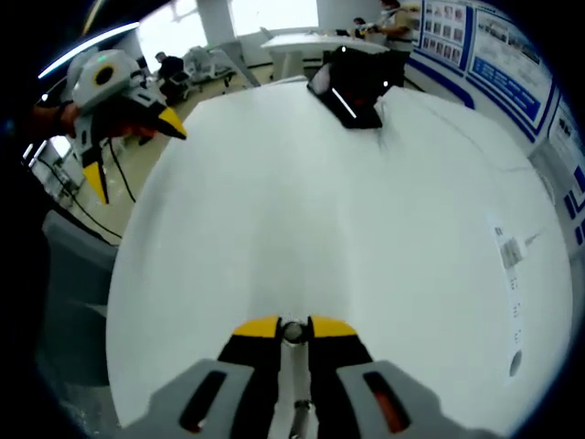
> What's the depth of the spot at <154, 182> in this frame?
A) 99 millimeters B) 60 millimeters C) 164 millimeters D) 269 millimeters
D) 269 millimeters
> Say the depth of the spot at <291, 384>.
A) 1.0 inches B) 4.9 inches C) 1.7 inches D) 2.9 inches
B) 4.9 inches
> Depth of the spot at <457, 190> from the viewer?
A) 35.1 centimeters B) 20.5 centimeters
B) 20.5 centimeters
